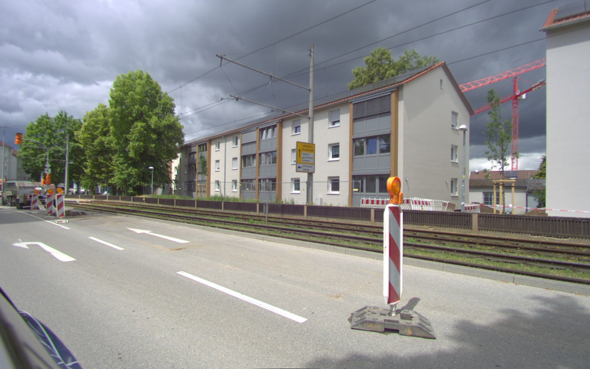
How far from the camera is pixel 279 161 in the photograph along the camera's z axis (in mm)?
29246

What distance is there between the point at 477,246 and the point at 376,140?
15230 mm

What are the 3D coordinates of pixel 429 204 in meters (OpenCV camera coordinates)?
(8.69, 1.29, 19.18)

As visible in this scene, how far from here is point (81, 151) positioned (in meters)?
54.3

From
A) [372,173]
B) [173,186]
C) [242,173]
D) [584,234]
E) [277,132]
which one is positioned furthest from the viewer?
[173,186]

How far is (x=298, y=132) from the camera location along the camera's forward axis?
1214 inches

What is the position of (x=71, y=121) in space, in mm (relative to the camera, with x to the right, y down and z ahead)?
(-40032, -10955, 56036)

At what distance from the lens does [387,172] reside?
19823mm

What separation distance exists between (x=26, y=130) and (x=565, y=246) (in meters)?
70.5

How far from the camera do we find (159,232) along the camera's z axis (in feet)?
35.0

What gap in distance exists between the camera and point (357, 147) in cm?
2263

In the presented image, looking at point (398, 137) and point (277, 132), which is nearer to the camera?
point (398, 137)

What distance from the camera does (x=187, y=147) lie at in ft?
159

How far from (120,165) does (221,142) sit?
19.0 m

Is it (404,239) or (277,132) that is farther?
(277,132)

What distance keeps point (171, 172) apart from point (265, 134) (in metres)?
29.7

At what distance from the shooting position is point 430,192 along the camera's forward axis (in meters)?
21.7

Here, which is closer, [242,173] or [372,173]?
[372,173]

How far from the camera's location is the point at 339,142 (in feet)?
78.0

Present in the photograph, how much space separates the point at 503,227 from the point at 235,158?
1181 inches

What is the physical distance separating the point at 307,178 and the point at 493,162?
611 inches

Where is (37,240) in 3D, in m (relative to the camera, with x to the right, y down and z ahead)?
(-7.84, 1.73, 9.50)

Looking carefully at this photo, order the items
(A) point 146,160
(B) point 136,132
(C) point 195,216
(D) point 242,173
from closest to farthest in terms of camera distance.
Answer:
1. (C) point 195,216
2. (D) point 242,173
3. (B) point 136,132
4. (A) point 146,160
